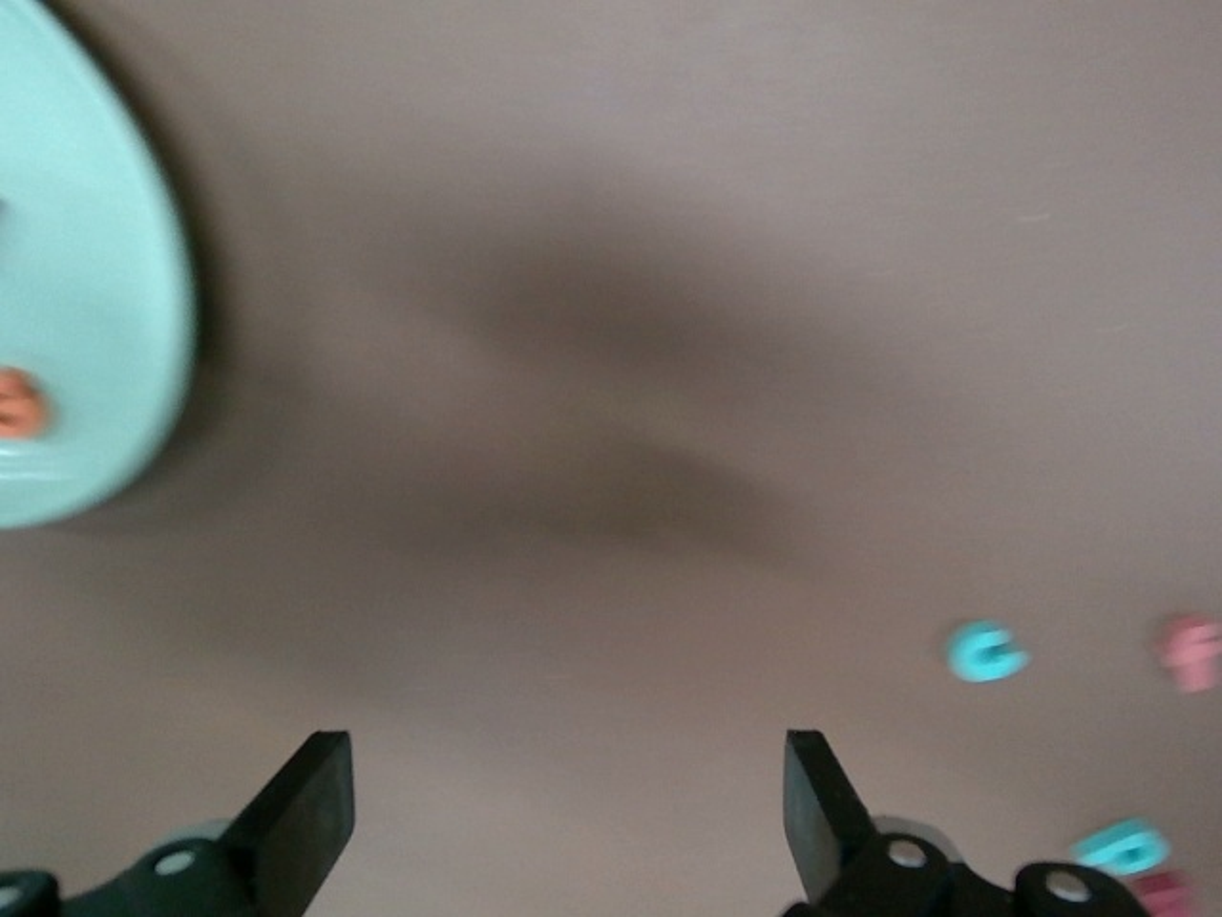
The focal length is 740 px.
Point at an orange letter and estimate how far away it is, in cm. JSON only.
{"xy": [18, 407], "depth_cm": 25.7}
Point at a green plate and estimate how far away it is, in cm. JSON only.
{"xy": [96, 289], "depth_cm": 24.4}
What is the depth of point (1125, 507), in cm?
27.5
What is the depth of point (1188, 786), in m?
0.331
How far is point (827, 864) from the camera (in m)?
0.118
